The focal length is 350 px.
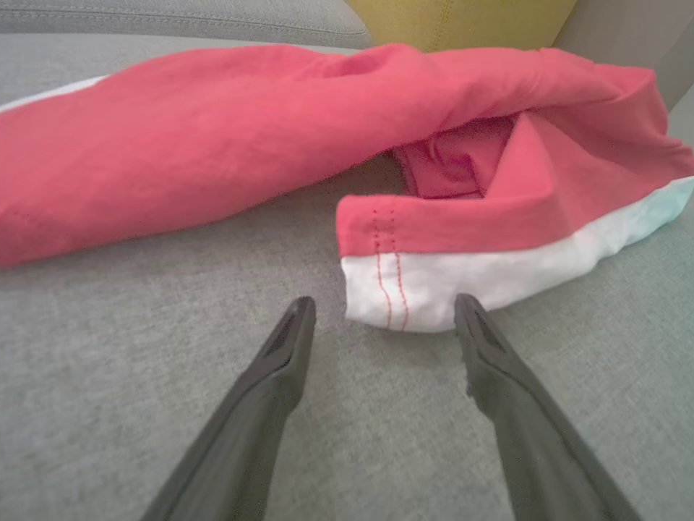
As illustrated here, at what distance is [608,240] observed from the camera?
15.7 cm

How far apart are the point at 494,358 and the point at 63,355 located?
110 millimetres

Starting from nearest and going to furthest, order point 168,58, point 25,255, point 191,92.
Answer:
point 25,255, point 191,92, point 168,58

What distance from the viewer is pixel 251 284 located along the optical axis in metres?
0.123

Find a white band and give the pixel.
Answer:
[497,276]

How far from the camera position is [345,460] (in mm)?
94

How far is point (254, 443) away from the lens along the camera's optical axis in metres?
0.064

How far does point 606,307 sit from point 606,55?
2.065 ft

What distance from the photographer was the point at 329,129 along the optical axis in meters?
0.119

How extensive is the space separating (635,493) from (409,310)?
0.347 feet

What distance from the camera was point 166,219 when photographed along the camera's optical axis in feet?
0.385

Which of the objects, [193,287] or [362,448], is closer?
[362,448]

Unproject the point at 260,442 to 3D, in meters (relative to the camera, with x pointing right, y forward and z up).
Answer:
(-0.016, 0.066, -0.034)

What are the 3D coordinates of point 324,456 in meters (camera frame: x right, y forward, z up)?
(-0.006, 0.094, -0.053)

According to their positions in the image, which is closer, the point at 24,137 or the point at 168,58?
the point at 24,137

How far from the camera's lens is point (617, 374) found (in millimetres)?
138

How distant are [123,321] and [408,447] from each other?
90mm

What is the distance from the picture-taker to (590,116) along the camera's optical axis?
0.512 feet
